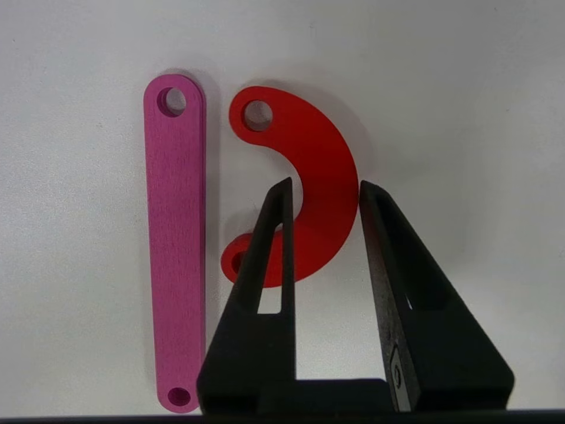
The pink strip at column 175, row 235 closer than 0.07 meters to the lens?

nope

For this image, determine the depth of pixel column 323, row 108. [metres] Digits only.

0.125

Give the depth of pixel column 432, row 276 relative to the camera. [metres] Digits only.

0.086

